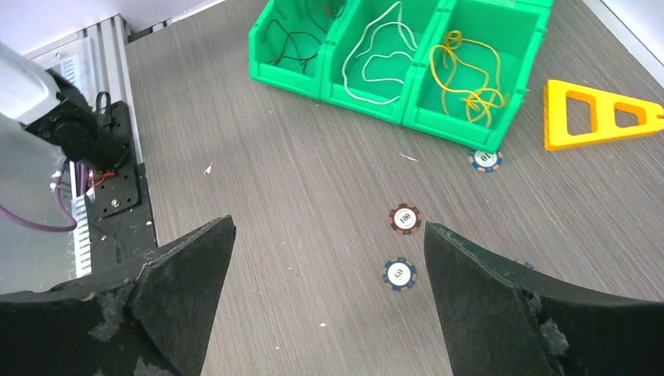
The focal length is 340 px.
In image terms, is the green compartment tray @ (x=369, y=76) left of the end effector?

no

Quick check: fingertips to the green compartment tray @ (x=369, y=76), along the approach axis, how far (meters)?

about 0.369 meters

